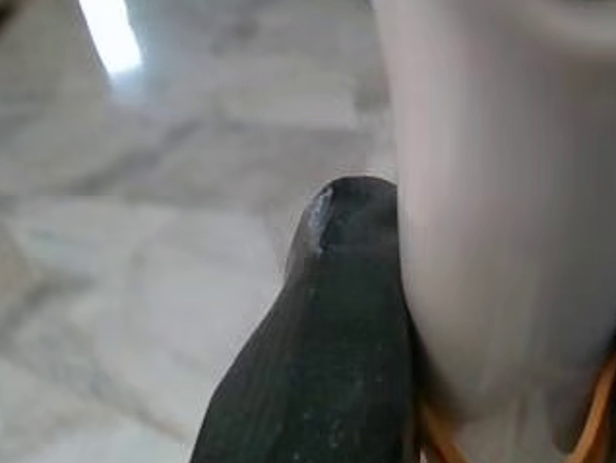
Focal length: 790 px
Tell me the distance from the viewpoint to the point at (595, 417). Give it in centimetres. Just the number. 7.2
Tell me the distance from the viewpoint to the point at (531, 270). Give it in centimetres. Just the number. 5.9
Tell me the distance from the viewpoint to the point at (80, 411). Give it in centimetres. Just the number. 115.5
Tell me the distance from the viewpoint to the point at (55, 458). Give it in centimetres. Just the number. 110.4
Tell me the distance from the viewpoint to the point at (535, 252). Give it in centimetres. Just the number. 5.8
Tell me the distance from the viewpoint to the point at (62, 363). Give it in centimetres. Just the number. 123.1
